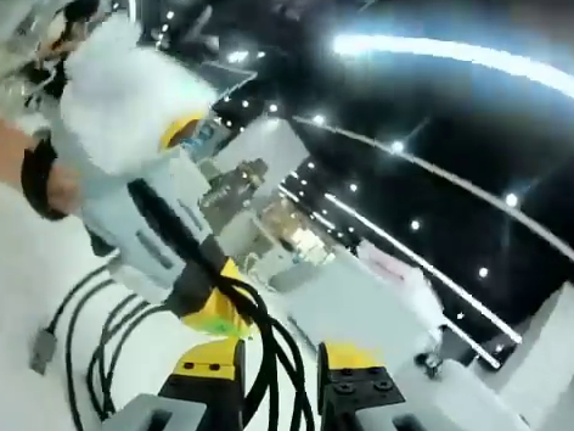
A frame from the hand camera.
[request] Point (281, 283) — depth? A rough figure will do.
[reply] 7 feet
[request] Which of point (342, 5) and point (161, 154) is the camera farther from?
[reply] point (342, 5)
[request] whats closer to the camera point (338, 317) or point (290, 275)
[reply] point (338, 317)
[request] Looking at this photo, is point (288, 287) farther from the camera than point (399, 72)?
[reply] no
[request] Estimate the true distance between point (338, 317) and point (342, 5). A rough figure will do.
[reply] 3 feet
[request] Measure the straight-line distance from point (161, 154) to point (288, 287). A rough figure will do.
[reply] 6 feet
